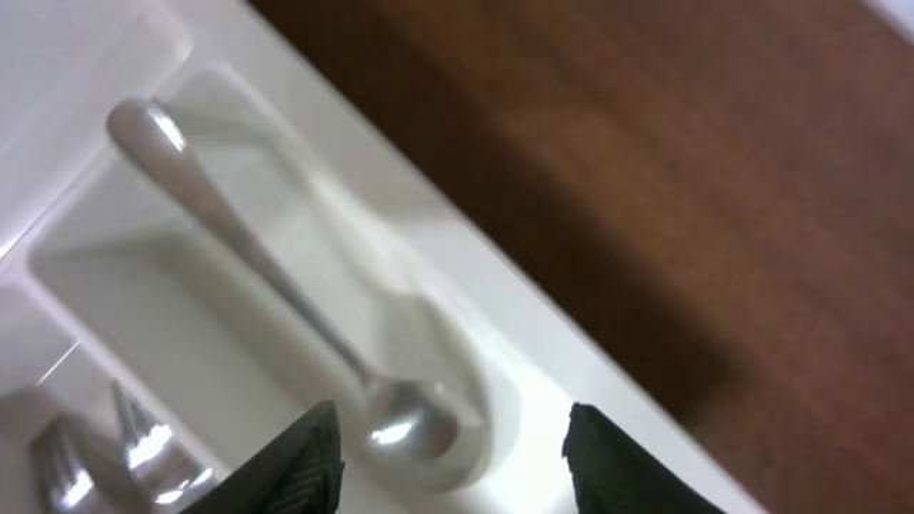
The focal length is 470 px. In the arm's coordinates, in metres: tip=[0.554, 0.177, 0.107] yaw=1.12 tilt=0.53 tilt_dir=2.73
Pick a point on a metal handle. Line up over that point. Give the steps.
Metal handle: at (144, 130)
Where the gripper would land: (458, 361)
Offset right in the picture ≈ -0.110 m
Offset up in the picture ≈ 0.085 m
Picture right, in the arm's axes = (cos(yaw), sin(yaw)) = (cos(1.12), sin(1.12)) = (0.436, 0.900)
Picture up, in the arm's axes = (-sin(yaw), cos(yaw)) = (-0.900, 0.436)
Move = offset right * picture right + offset up * picture up = -0.110 * (0.436, 0.900) + 0.085 * (-0.900, 0.436) = (-0.124, -0.062) m
Target = tip + move = (0.554, 0.177) + (-0.124, -0.062) = (0.430, 0.115) m
Distance to move = sqrt((-0.124)^2 + (-0.062)^2) = 0.139 m
Lined up before moving (within 0.02 m)? 0.139 >= 0.02, so no
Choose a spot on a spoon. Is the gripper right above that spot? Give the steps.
Spoon: at (423, 421)
Where the gripper would land: (458, 361)
Offset right in the picture ≈ -0.014 m
Offset up in the picture ≈ -0.026 m
Picture right, in the arm's axes = (cos(yaw), sin(yaw)) = (cos(1.12), sin(1.12)) = (0.436, 0.900)
Picture up, in the arm's axes = (-sin(yaw), cos(yaw)) = (-0.900, 0.436)
Move = offset right * picture right + offset up * picture up = -0.014 * (0.436, 0.900) + (-0.026) * (-0.900, 0.436) = (0.017, -0.024) m
Target = tip + move = (0.554, 0.177) + (0.017, -0.024) = (0.571, 0.153) m
Distance to move = sqrt(0.017^2 + (-0.024)^2) = 0.029 m
Lined up (within 0.02 m)? 0.029 >= 0.02, so no
